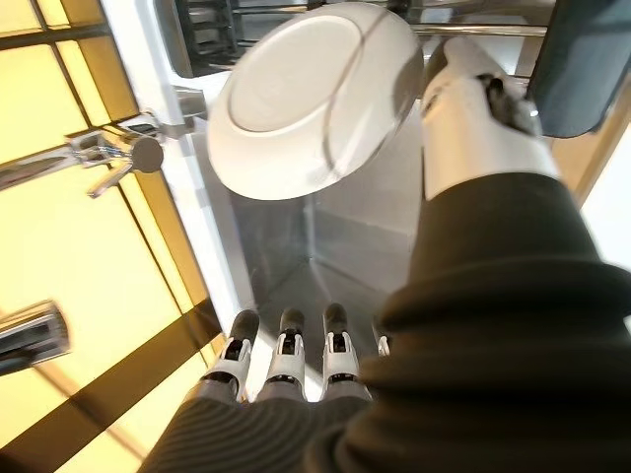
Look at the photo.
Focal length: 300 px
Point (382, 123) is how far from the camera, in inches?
Roughly 7.6 in.

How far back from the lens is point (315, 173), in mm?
Roughly 200 mm.

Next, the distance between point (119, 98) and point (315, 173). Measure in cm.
Roughly 34.4 cm.

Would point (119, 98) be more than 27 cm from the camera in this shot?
Yes.

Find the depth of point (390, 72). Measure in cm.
Roughly 19.4 cm.

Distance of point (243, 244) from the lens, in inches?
Roughly 19.5 in.

